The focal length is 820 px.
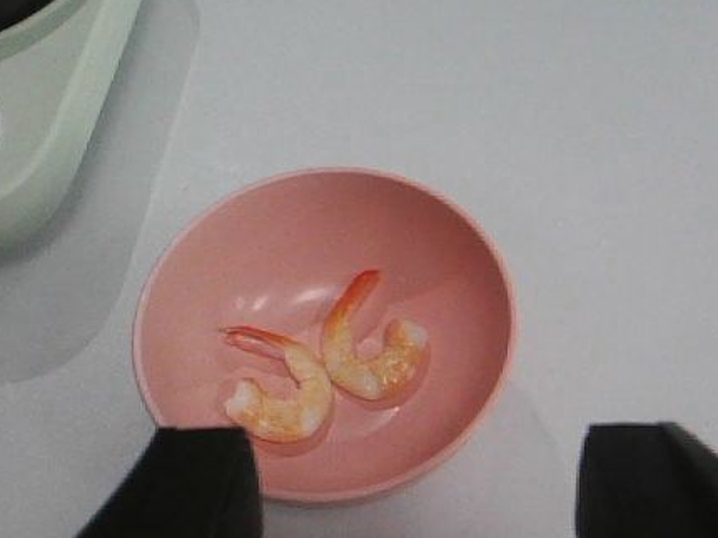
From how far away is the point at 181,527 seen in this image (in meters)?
0.099

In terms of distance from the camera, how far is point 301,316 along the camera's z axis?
1.157 feet

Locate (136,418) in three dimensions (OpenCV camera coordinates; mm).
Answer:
(-92, 62, 345)

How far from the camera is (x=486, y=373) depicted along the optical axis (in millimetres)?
295

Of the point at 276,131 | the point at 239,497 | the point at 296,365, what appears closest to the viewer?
the point at 239,497

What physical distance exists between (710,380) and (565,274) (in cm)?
7.6

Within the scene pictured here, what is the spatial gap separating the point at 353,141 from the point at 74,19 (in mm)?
141

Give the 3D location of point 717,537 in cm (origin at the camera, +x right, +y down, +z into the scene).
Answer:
(3.9, 2.9, 8.8)

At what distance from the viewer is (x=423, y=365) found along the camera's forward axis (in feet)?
1.099

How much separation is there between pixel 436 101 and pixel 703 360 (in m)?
0.189

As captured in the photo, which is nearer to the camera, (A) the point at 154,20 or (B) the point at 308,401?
(B) the point at 308,401

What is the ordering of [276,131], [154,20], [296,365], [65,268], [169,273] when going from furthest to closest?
[154,20] → [276,131] → [65,268] → [296,365] → [169,273]

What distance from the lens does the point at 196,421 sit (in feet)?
0.983

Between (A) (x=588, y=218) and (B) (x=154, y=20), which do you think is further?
(B) (x=154, y=20)

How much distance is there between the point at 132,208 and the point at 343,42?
0.152 m

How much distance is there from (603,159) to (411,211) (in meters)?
0.128

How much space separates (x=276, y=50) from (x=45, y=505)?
26.1 centimetres

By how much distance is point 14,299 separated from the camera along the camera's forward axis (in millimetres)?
378

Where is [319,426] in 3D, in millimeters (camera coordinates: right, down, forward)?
(-15, 62, 323)

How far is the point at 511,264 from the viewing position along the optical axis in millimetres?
376

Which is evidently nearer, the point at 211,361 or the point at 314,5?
the point at 211,361

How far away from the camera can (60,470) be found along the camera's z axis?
33.4 centimetres

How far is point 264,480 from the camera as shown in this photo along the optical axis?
0.303m
